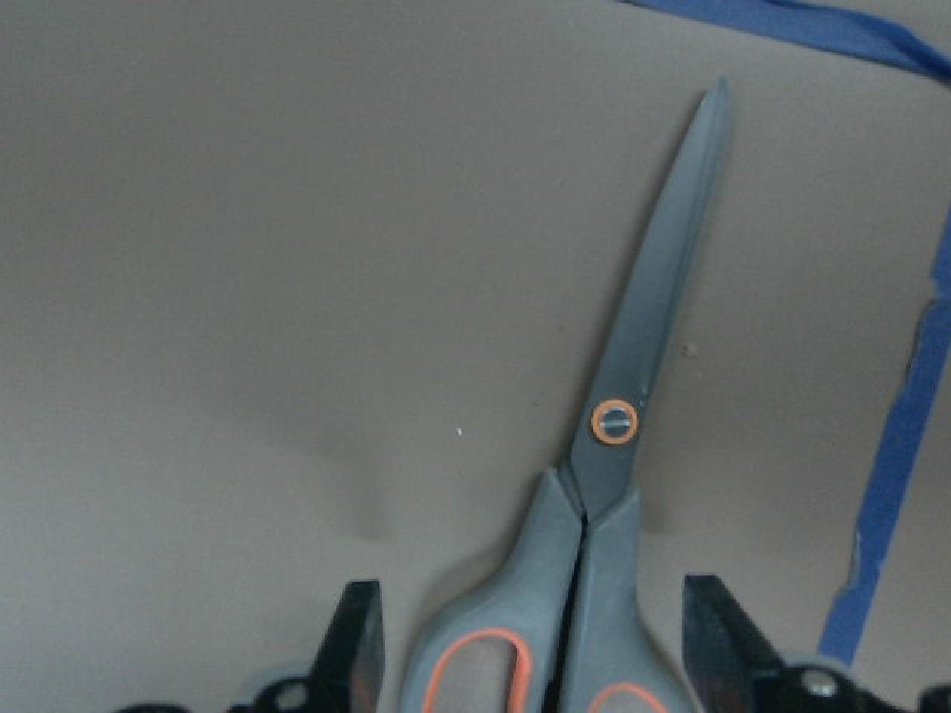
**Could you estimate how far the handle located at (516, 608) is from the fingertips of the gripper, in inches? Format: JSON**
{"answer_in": 0.2}

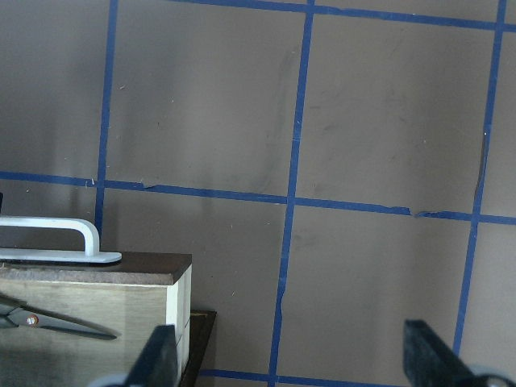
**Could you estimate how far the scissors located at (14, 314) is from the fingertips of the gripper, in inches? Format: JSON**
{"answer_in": 12.9}

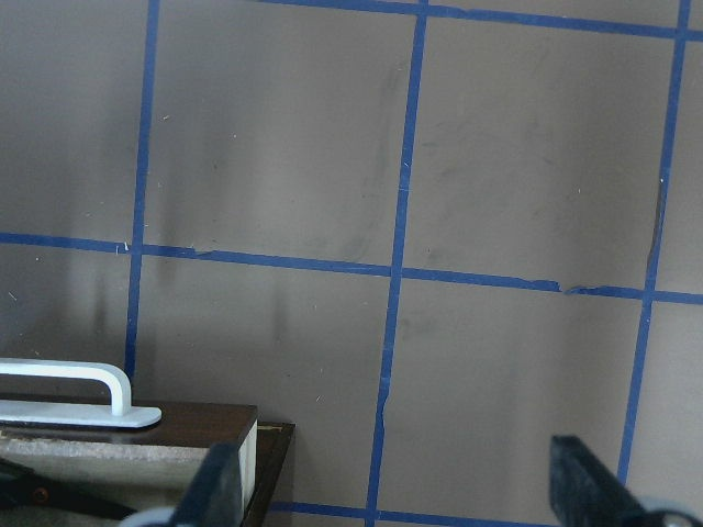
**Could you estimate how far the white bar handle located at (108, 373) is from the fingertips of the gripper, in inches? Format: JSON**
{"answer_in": 10.8}

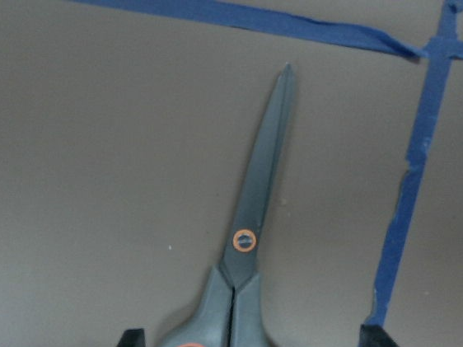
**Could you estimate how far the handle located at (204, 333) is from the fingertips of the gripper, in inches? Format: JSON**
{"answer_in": 1.2}

